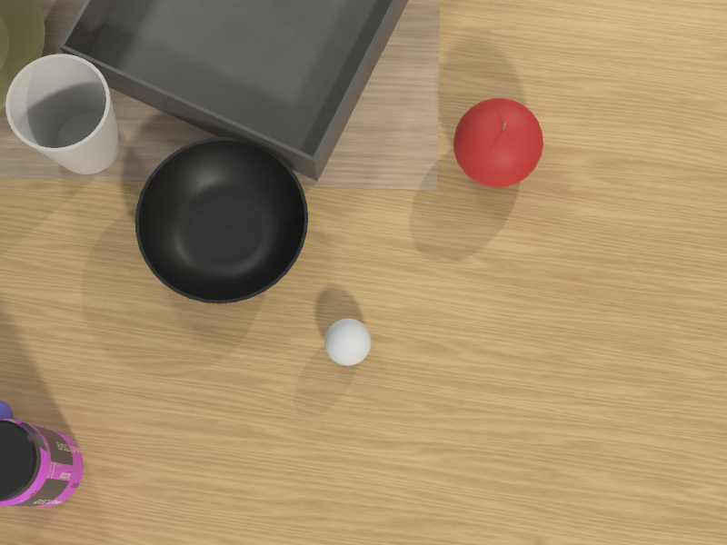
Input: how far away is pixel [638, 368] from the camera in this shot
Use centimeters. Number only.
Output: 92.2
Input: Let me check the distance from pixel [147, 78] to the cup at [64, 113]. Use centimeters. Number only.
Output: 8.1
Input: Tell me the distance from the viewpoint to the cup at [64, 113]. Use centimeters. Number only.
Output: 95.7
